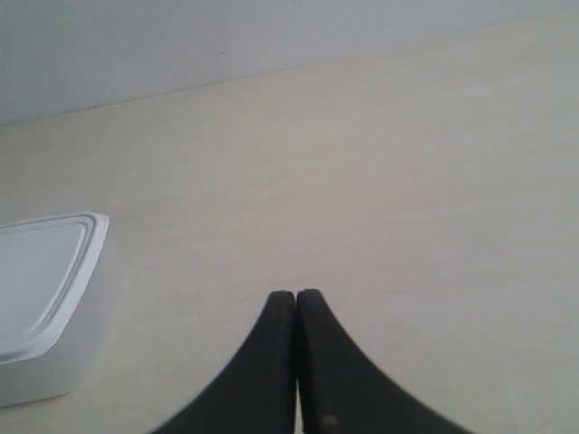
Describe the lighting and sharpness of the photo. The lighting is soft and fairly dim, and the image is slightly soft with little fine detail.
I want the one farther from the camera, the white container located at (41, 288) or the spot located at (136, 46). Probably the spot located at (136, 46).
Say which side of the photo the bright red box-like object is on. There is a box-like object at the left edge, but it is whitish grey, not bright red.
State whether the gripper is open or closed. The gripper looks closed, with its two dark fingers almost touching.
